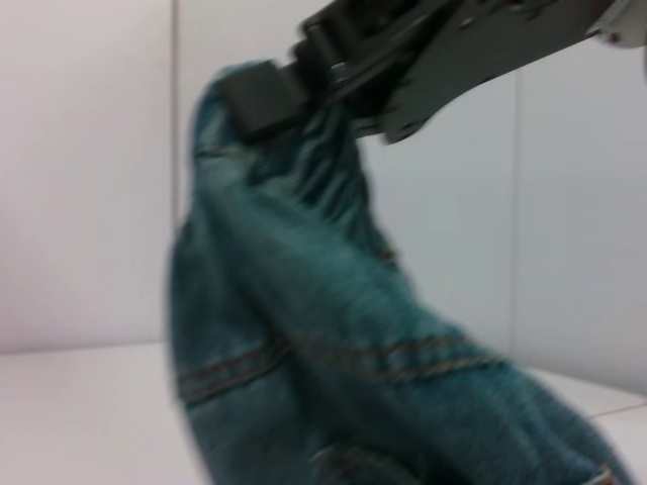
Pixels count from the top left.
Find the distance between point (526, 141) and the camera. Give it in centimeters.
93.6
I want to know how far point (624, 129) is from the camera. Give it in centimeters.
81.2
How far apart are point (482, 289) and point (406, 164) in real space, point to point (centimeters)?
27.1
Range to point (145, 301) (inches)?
37.4
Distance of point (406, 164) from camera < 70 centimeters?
No
